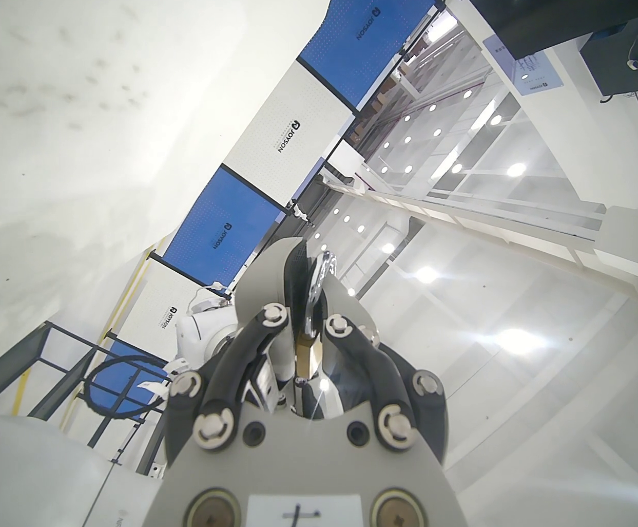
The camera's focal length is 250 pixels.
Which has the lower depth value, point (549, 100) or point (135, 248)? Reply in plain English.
Between point (549, 100) and point (135, 248), the one that comes first in depth is point (135, 248).
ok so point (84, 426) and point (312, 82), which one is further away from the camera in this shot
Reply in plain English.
Of point (84, 426) and point (312, 82), the one sitting further away is point (84, 426).
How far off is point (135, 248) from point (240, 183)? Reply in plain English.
Taking depth into account, point (240, 183) and point (135, 248) are 9.4 feet apart.
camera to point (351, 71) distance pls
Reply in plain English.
The camera sees point (351, 71) at a depth of 8.9 feet.
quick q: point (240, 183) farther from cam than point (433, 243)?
Nope
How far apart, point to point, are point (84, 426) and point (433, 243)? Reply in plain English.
The vector from point (84, 426) to point (433, 243) has a length of 31.3 feet.
